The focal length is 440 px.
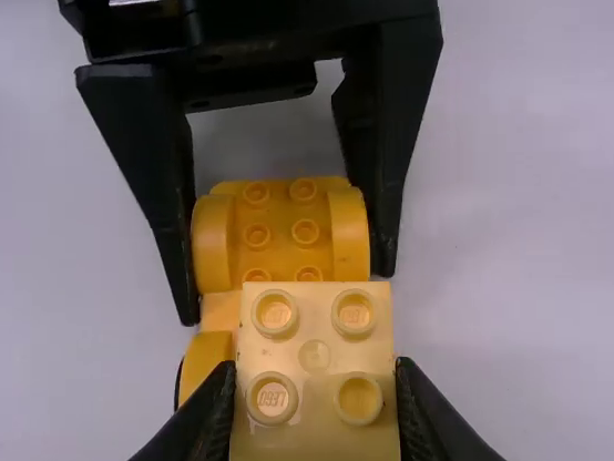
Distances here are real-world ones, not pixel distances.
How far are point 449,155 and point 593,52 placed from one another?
10.3 centimetres

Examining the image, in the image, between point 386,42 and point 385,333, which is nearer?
point 385,333

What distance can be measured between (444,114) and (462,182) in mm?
35

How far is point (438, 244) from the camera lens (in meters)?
0.166

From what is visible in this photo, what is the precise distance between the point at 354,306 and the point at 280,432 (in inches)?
1.12

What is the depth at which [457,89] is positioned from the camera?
0.199 metres

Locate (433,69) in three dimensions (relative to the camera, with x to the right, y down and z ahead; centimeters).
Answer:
(3.6, -4.6, 12.3)

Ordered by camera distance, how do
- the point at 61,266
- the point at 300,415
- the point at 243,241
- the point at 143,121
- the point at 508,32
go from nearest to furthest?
the point at 300,415, the point at 143,121, the point at 243,241, the point at 61,266, the point at 508,32

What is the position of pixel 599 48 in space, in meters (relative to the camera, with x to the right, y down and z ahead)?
(0.146, -0.091, 0.211)

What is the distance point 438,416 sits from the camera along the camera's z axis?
0.067m

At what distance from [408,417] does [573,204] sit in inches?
5.52

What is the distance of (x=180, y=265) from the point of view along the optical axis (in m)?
0.129

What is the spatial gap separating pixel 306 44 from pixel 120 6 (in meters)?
0.049

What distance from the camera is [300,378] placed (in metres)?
0.086

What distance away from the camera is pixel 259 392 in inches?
3.37

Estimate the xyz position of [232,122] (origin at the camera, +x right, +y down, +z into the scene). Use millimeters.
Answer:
(-33, -47, 190)

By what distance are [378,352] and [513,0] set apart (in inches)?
8.82

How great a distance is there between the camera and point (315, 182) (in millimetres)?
147

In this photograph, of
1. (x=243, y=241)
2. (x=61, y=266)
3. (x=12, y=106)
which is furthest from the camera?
(x=12, y=106)

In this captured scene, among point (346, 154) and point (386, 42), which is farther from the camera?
point (346, 154)

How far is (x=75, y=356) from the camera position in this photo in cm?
14.8

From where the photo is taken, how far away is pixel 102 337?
0.150 metres

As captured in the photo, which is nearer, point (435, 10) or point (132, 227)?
point (435, 10)
